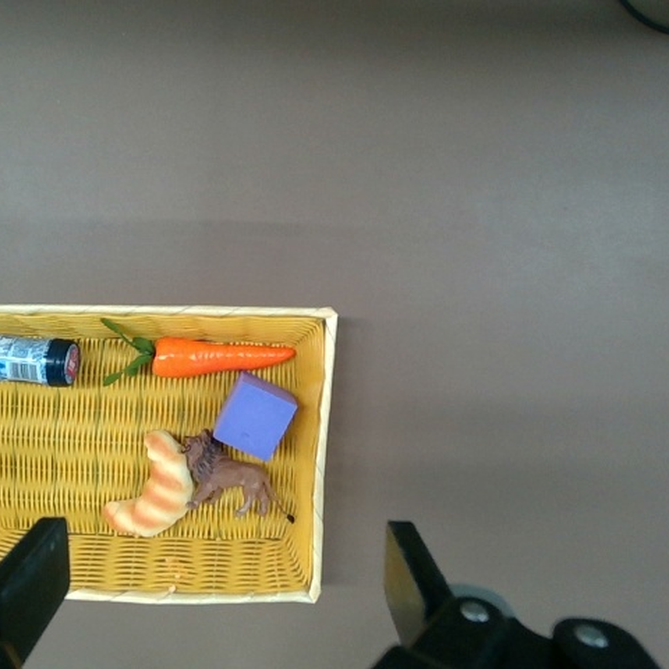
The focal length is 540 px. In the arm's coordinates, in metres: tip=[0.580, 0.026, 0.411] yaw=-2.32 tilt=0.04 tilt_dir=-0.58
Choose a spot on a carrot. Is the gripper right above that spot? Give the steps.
Carrot: at (223, 357)
Spot straight below the gripper: (256, 366)
Error right in the image ≈ -0.032 m
Error up in the image ≈ 0.011 m
Image right, in the arm's axes = (cos(yaw), sin(yaw)) = (cos(-2.32), sin(-2.32)) = (-0.681, -0.732)
Image up, in the arm's axes = (-sin(yaw), cos(yaw)) = (0.732, -0.681)
Move = error right × image right + error up × image up = -0.032 × (-0.681, -0.732) + 0.011 × (0.732, -0.681) = (0.030, 0.016) m
Target = tip + move = (0.580, 0.026) + (0.030, 0.016) = (0.610, 0.042) m
Distance to move = √(0.030² + 0.016²) = 0.034 m
Lined up (within 0.02 m)? 0.034 ≥ 0.02, so no
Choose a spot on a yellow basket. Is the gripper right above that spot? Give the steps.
Yellow basket: at (120, 586)
Spot straight below the gripper: (256, 366)
Error right in the image ≈ -0.140 m
Error up in the image ≈ -0.216 m
Image right, in the arm's axes = (cos(yaw), sin(yaw)) = (cos(-2.32), sin(-2.32)) = (-0.681, -0.732)
Image up, in the arm's axes = (-sin(yaw), cos(yaw)) = (0.732, -0.681)
Move = error right × image right + error up × image up = -0.140 × (-0.681, -0.732) + (-0.216) × (0.732, -0.681) = (-0.063, 0.250) m
Target = tip + move = (0.580, 0.026) + (-0.063, 0.250) = (0.517, 0.276) m
Distance to move = √((-0.063)² + 0.250²) = 0.258 m
Lined up (within 0.02 m)? 0.258 ≥ 0.02, so no
